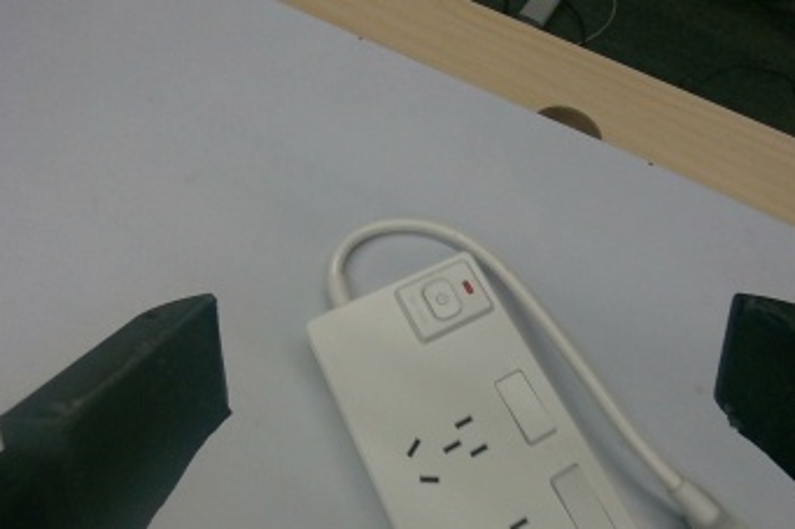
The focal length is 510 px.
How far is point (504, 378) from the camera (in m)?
0.217
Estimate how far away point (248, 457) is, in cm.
22.1
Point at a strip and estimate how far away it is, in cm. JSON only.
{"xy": [476, 429], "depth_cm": 20.8}
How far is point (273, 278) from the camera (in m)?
0.256
